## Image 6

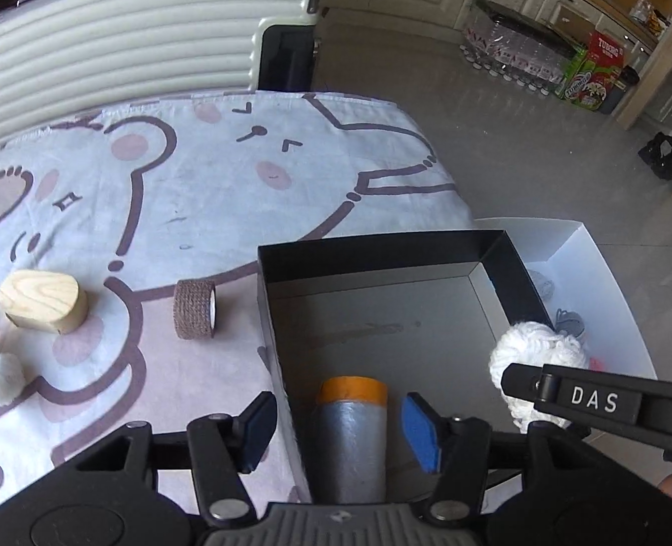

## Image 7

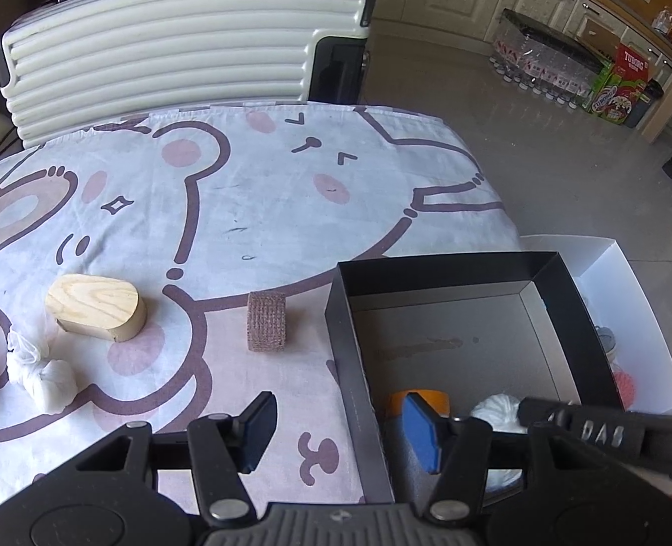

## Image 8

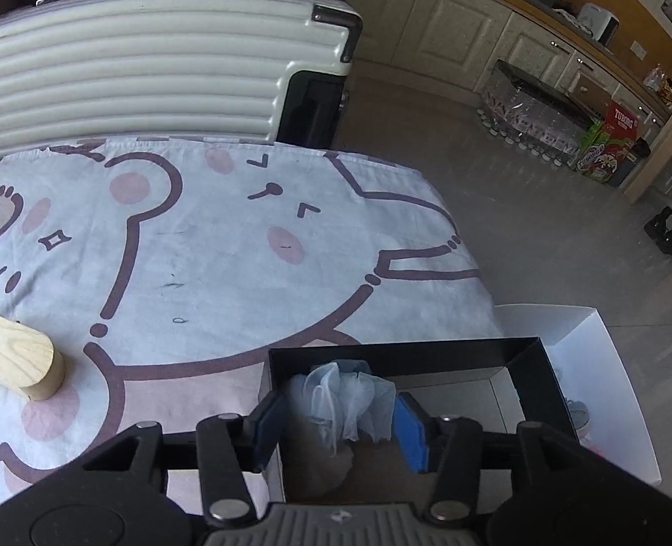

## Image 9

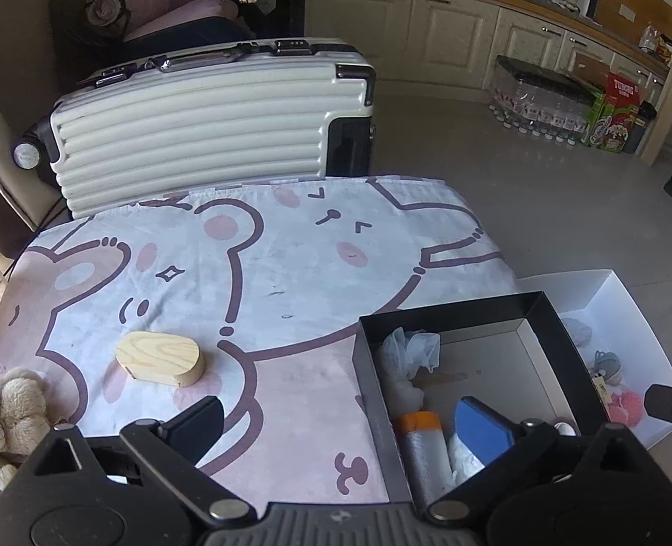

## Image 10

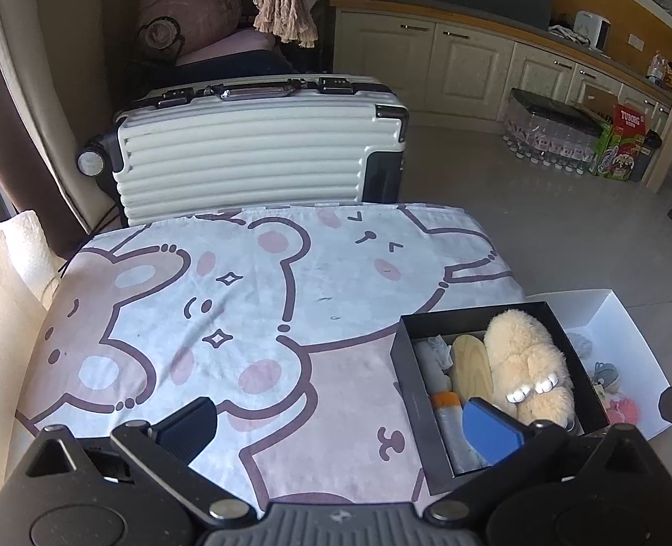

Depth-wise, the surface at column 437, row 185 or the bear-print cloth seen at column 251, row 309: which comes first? The bear-print cloth seen at column 251, row 309.
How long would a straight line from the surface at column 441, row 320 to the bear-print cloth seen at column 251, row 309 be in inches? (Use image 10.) 9.0 in.
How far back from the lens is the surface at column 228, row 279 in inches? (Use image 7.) 11.4 in.
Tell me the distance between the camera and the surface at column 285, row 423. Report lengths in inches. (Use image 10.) 13.7 in.
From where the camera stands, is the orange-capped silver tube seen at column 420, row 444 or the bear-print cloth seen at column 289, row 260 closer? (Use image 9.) The orange-capped silver tube.
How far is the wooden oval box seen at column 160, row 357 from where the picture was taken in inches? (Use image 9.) 12.2 in.
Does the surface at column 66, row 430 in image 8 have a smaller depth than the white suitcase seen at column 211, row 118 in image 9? Yes.
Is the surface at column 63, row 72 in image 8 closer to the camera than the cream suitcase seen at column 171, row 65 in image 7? Yes.
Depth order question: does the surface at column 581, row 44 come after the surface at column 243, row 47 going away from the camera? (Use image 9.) Yes.
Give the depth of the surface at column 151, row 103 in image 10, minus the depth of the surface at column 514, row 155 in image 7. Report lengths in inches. -10.6 in.
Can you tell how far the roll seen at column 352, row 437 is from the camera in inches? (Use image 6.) 8.1 in.
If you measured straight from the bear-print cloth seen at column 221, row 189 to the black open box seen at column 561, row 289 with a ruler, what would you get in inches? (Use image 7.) 12.6 in.
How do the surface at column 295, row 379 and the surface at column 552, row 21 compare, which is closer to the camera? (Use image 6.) The surface at column 295, row 379.
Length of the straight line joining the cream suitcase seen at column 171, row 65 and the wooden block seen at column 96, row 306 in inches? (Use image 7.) 11.7 in.
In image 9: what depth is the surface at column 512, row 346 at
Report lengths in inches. 13.9 in.
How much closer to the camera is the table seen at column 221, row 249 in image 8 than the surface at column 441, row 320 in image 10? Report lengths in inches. 3.4 in.
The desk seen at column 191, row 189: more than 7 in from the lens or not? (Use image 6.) Yes.
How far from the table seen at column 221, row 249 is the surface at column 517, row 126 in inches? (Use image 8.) 47.2 in.
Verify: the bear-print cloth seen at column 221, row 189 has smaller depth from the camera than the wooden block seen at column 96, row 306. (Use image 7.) No.
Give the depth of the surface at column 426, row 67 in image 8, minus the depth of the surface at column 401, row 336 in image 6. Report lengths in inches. 34.2 in.
